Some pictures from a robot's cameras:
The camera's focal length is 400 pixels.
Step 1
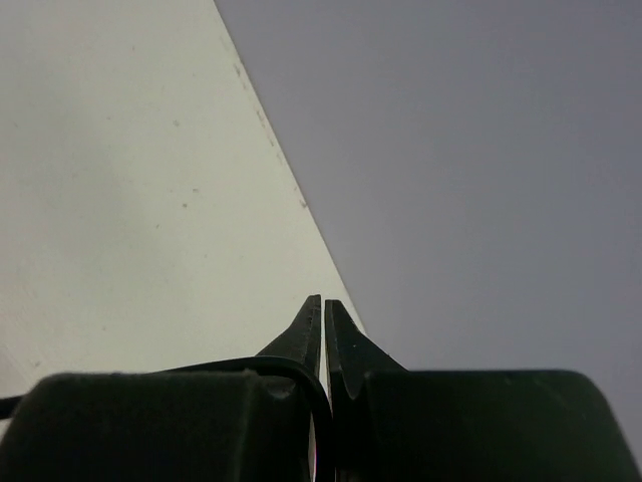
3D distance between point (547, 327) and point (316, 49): 49cm
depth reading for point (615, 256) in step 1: 45cm
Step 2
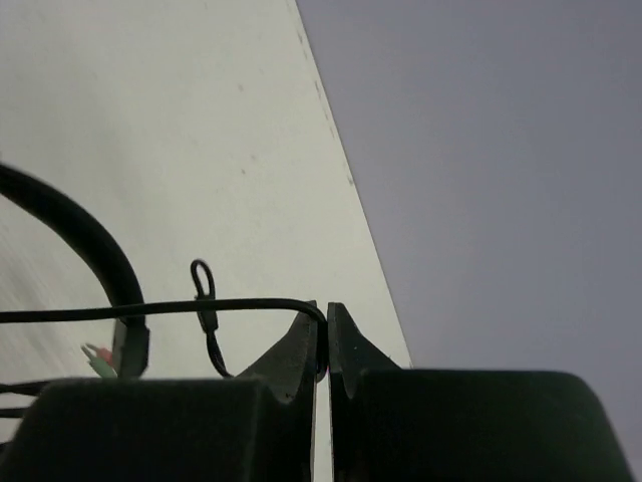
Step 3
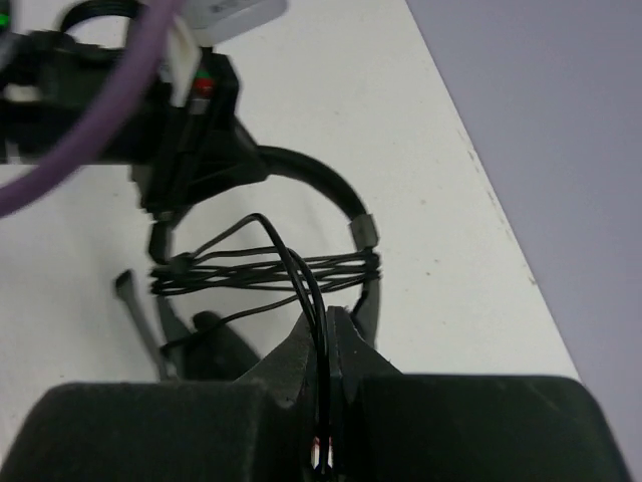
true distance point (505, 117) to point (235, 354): 56cm
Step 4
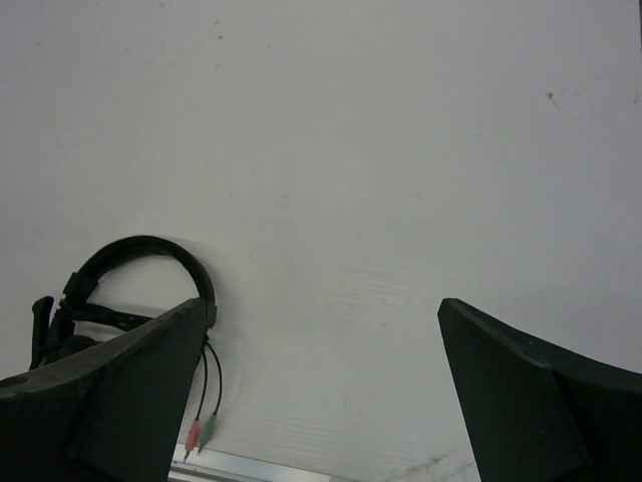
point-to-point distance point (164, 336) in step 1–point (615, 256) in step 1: 53cm
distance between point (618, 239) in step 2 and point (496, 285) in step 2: 17cm
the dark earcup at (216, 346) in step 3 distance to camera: 26cm
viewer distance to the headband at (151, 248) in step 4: 43cm
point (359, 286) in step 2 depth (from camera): 68cm
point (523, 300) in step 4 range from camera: 40cm
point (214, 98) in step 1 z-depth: 56cm
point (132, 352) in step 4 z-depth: 9cm
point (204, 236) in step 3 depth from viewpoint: 43cm
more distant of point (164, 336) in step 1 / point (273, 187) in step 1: point (273, 187) in step 1
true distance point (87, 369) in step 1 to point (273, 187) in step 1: 35cm
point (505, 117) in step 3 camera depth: 61cm
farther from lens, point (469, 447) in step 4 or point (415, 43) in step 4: point (415, 43) in step 4
